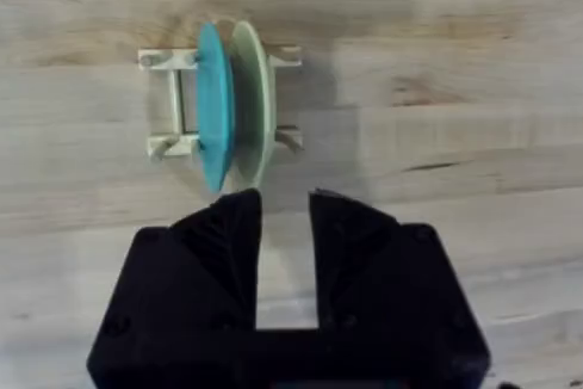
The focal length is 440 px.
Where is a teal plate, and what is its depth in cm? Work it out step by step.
Pixel: (214, 67)
Edges: (215, 28), (215, 191)
Size in the image = 191 − 28 = 163 px
Actual size ≈ 10.4 cm
Distance from the camera = focal length × actual size / size in the image = 440 × 10.4 / 163 = 28.1 cm
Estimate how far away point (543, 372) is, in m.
0.485
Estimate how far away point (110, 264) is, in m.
0.381
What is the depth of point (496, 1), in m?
0.379
